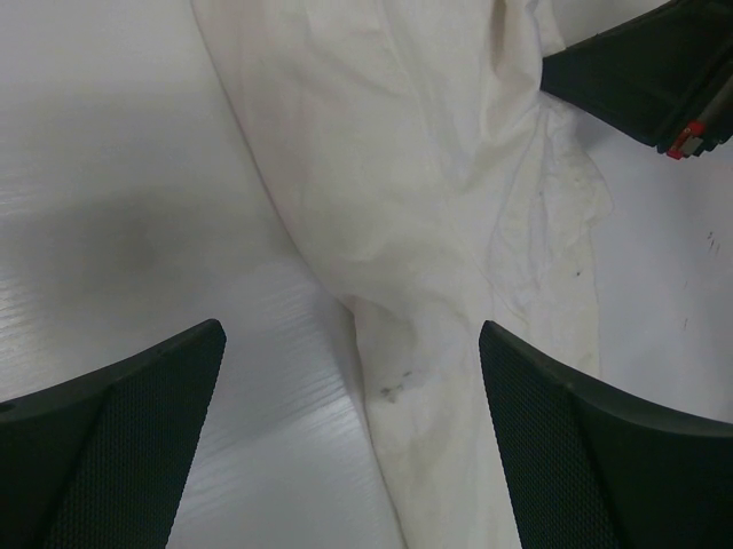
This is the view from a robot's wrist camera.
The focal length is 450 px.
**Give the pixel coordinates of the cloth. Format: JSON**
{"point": [423, 206]}

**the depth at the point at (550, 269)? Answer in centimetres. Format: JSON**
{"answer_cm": 29.3}

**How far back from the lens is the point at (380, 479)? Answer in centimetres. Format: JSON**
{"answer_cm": 24.1}

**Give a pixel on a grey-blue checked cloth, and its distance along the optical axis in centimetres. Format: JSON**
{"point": null, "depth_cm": null}

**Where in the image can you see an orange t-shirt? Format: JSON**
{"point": null}

